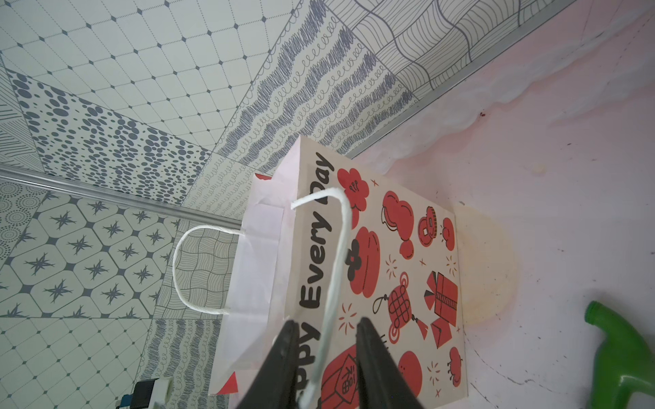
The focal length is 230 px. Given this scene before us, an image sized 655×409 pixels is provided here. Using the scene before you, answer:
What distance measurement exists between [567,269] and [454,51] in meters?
0.330

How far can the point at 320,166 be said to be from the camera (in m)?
0.190

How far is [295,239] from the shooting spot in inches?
6.17

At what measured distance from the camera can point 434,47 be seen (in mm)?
370

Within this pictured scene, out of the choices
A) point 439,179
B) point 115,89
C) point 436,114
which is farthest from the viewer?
point 115,89

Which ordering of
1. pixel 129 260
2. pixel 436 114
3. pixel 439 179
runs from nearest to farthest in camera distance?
pixel 439 179, pixel 436 114, pixel 129 260

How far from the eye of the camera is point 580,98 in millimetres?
260

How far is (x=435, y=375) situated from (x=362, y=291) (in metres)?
0.136

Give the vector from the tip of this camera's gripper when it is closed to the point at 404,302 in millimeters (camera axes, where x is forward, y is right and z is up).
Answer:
(128, 77, -42)

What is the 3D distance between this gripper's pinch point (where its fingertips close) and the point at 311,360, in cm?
6.7

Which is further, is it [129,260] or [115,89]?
[129,260]

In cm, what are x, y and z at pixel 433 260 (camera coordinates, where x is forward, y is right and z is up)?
(27.1, 12.9, -6.7)

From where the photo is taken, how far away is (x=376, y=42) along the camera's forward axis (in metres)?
0.362

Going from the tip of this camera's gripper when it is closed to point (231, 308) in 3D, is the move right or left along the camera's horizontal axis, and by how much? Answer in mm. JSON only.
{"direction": "left", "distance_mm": 97}

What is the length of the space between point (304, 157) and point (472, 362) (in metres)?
0.302

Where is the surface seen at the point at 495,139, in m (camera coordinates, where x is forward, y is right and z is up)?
(0.319, 0.238, 0.079)

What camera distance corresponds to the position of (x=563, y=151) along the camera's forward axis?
25.9 centimetres

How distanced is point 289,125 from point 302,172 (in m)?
0.365

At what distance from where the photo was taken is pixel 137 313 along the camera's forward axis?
2.259 ft

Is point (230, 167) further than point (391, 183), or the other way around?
point (230, 167)

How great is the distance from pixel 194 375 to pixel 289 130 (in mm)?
772

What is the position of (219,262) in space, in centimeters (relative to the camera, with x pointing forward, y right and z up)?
(89.0, -40.8, -22.6)

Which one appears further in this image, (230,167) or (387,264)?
(230,167)

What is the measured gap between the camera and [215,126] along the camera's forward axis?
508 mm

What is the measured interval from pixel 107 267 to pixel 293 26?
81.4 centimetres

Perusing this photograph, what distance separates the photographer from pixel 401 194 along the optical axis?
10.08 inches

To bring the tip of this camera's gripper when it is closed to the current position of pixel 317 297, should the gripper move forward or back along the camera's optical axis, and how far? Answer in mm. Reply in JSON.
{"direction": "forward", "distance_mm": 62}
